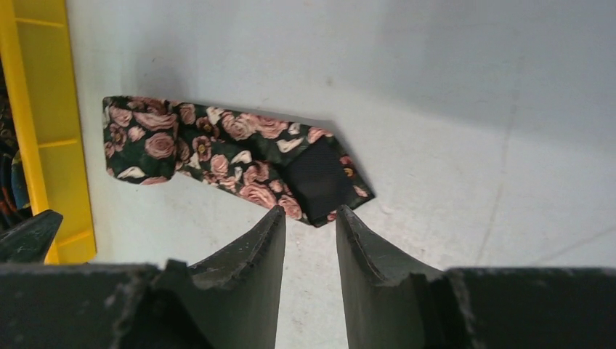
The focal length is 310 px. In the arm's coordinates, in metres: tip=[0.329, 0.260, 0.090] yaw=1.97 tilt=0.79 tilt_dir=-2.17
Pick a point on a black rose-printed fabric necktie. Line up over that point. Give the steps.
Black rose-printed fabric necktie: pixel (277, 161)
Where the gripper would land: (366, 175)
Offset right in the picture ≈ -0.068 m
Offset up in the picture ≈ 0.005 m
Picture right, in the arm's axes = (cos(yaw), sin(yaw)) = (cos(1.97), sin(1.97)) = (-0.389, 0.921)
Picture up, in the arm's axes = (-sin(yaw), cos(yaw)) = (-0.921, -0.389)
Move = offset right * picture right + offset up * picture up = -0.068 * (-0.389, 0.921) + 0.005 * (-0.921, -0.389) = (0.022, -0.065) m
New position = tip + move = (0.329, 0.260) + (0.022, -0.065) = (0.351, 0.195) m
Distance to move = sqrt(0.022^2 + (-0.065)^2) = 0.069 m
Lined up before the move (within 0.02 m)? 0.069 >= 0.02, so no
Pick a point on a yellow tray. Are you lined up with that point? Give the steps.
Yellow tray: pixel (35, 43)
Where the gripper would land: (366, 175)
Offset right in the picture ≈ -0.325 m
Offset up in the picture ≈ 0.109 m
Picture right, in the arm's axes = (cos(yaw), sin(yaw)) = (cos(1.97), sin(1.97)) = (-0.389, 0.921)
Picture up, in the arm's axes = (-sin(yaw), cos(yaw)) = (-0.921, -0.389)
Move = offset right * picture right + offset up * picture up = -0.325 * (-0.389, 0.921) + 0.109 * (-0.921, -0.389) = (0.026, -0.342) m
New position = tip + move = (0.329, 0.260) + (0.026, -0.342) = (0.355, -0.082) m
Distance to move = sqrt(0.026^2 + (-0.342)^2) = 0.343 m
Lined up (within 0.02 m)? 0.343 >= 0.02, so no
